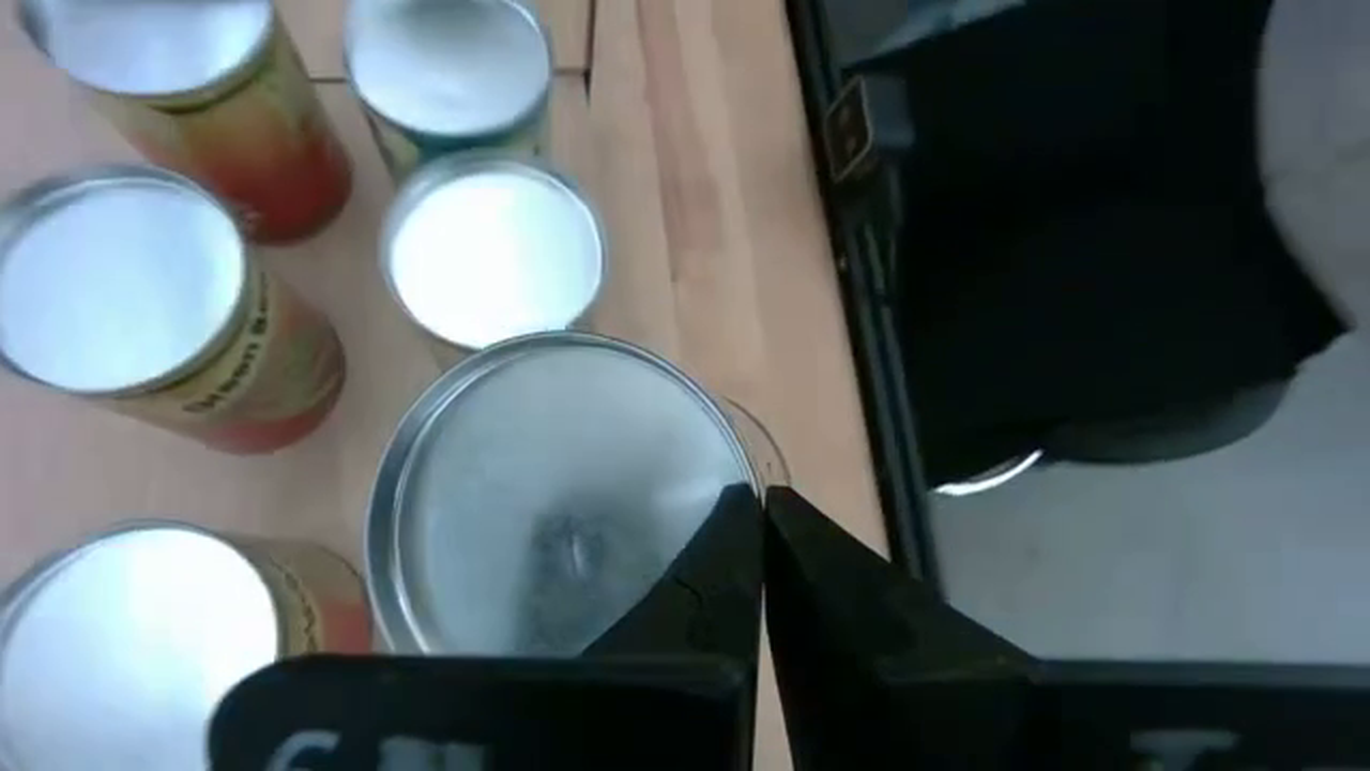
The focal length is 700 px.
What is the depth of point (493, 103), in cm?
22.8
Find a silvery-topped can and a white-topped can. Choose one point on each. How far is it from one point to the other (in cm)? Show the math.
Silvery-topped can: at (450, 61), depth ≈ 22.9 cm
White-topped can: at (493, 234), depth ≈ 21.7 cm
Offset in the image plane ≈ 6.3 cm
Depth offset = 22.9 − 21.7 = 1.2 cm
Straight-line distance = √(offset in the image plane² + depth offset²) = √(6.3² + 1.2²) = 6.4 cm
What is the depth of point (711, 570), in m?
0.076
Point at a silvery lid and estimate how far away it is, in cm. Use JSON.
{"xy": [135, 46], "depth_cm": 20.6}
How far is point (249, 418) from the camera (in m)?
0.236
